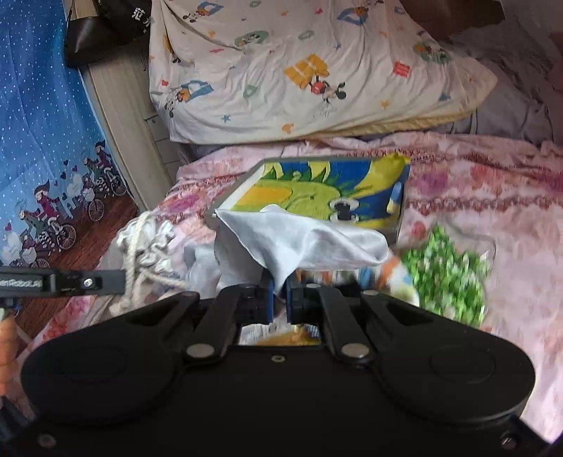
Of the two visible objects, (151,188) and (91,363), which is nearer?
(91,363)

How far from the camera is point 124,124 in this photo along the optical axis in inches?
42.68

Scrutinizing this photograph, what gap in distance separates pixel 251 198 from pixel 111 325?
630 mm

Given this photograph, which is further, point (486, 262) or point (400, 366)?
point (486, 262)

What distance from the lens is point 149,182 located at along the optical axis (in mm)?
1252

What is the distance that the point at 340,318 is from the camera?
0.241 ft

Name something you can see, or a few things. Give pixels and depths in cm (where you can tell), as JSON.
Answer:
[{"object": "pale blue cloth", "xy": [291, 239], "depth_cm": 12.9}, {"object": "blurred green-patterned packet", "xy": [443, 277]}, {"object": "pink floral blanket", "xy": [493, 197]}, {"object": "blue curtain", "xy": [42, 140]}, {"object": "cartoon-print pillow", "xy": [298, 69]}]

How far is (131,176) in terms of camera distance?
116.9 cm

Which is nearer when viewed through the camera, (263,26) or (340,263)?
(340,263)

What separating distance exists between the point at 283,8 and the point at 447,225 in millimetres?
941

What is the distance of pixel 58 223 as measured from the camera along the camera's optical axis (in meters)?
0.750

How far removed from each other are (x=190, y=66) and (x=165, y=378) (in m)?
1.046

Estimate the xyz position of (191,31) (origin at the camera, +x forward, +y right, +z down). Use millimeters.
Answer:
(819, -388, -815)

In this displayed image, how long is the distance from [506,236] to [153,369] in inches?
19.96

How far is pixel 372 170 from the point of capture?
0.604 m

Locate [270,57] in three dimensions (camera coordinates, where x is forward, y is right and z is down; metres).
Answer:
(0.729, -0.043, -0.555)

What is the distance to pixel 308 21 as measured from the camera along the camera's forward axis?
69.6cm

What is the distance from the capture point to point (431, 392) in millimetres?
40
